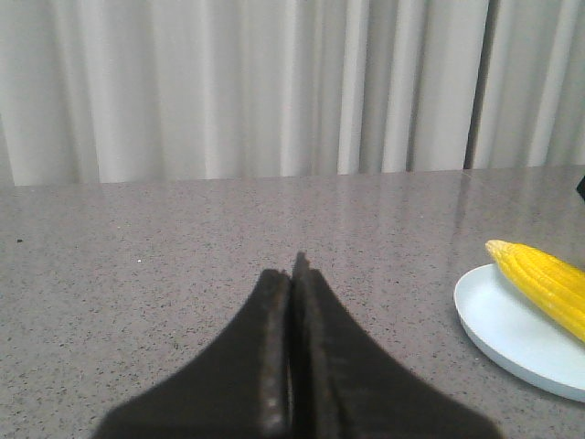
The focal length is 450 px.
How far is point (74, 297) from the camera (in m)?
0.439
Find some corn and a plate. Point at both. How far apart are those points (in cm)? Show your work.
Corn: pixel (549, 281), depth ≈ 39.5 cm
Plate: pixel (503, 322), depth ≈ 40.4 cm
Gap across the image ≈ 5.3 cm
Depth gap = 40.4 - 39.5 = 0.9 cm
Total distance = √(gap across the image² + depth gap²) = √(5.3² + 0.9²) = 5.4 cm
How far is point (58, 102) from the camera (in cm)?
70.7
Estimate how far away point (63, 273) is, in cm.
48.0
